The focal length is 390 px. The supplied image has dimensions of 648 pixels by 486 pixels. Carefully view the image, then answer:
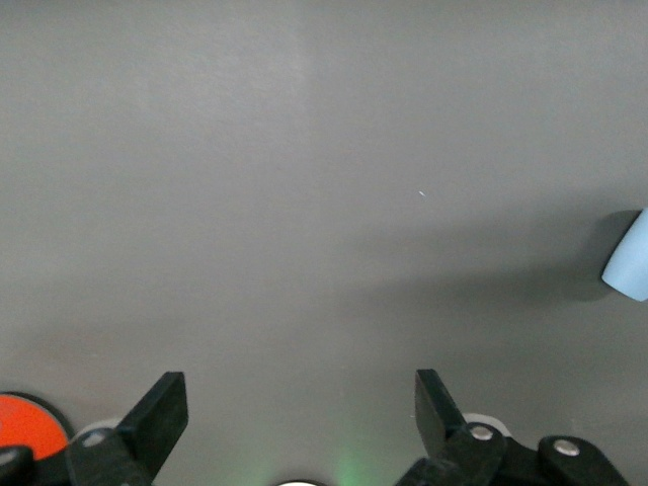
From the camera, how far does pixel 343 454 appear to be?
0.641 meters

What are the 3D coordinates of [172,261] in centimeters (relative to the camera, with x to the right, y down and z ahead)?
(-22.0, 2.0, 55.7)

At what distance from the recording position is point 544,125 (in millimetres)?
491

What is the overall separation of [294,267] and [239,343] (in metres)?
0.149

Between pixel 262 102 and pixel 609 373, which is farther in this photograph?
pixel 609 373

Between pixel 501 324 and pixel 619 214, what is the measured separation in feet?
0.700

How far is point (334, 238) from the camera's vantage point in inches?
21.24

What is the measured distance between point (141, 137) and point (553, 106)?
526 mm

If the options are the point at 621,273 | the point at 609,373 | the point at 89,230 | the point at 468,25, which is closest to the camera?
the point at 468,25

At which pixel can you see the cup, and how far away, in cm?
[627, 258], 50.3 cm

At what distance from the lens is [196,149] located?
51.1 cm

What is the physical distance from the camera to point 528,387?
0.596 m

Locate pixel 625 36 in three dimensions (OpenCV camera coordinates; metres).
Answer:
(0.351, -0.248, 0.460)

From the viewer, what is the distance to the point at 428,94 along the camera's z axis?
0.484m

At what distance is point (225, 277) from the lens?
561 millimetres

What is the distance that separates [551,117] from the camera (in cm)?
48.8

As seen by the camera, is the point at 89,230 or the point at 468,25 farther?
the point at 89,230

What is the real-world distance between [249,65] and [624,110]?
0.468 metres
